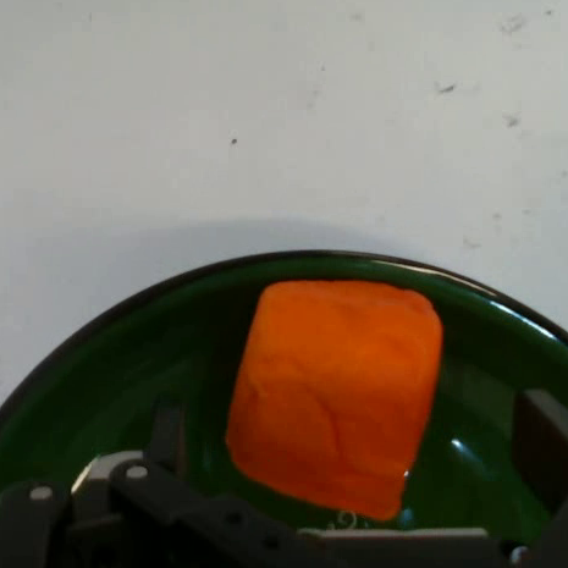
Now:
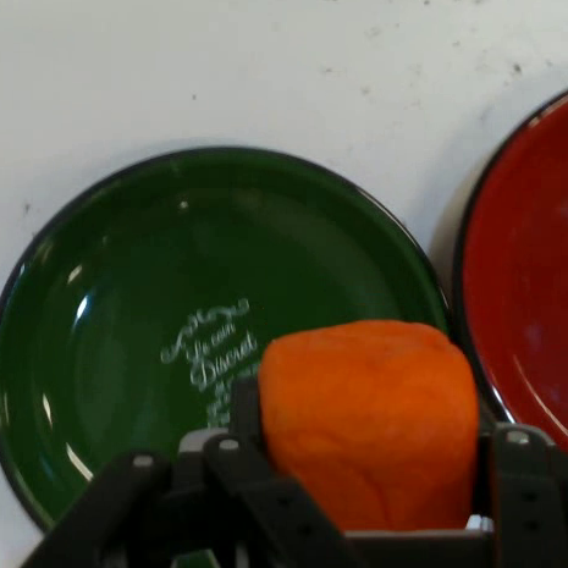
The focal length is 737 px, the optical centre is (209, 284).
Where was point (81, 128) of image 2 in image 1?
[54, 205]
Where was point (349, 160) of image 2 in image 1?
[503, 246]
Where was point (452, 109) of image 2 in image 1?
out of view
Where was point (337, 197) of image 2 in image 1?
[514, 330]
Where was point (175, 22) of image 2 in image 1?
[196, 21]
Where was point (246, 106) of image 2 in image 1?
[323, 159]
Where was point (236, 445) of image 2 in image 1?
on the gripper
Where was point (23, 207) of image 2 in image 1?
out of view
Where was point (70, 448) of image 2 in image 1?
out of view
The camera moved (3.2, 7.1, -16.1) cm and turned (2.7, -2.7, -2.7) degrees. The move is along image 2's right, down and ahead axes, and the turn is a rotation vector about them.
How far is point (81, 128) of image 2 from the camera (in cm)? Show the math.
In image 1: (54, 205)
Lens distortion: small
Without the rotation = (54, 205) rotated by (-2.7, 2.7, 2.7) degrees = (94, 234)
Parallax in y = 234 − 128 = 106 px
Pixels from centre = 234 − 284 = -50 px
Depth = (focal length × move down − pixels from centre × move ahead) ÷ parallax = (737 × 7.1 − (-50) × (-16.1)) ÷ 106 = (5232.7 − 805) ÷ 106 = 4427.7 ÷ 106 = 41.8 cm
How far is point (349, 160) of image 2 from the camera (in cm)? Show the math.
In image 1: (503, 246)
Lens distortion: small
Without the rotation = (503, 246) rotated by (-2.7, 2.7, 2.7) degrees = (544, 295)
Parallax in x = 544 − 349 = 195 px
Pixels from centre = 544 − 209 = 335 px
Depth = (focal length × move right − pixels from centre × move ahead) ÷ parallax = (737 × 3.2 − 335 × (-16.1)) ÷ 195 = (2358.4 − (-5393.5)) ÷ 195 = 7751.9 ÷ 195 = 39.8 cm
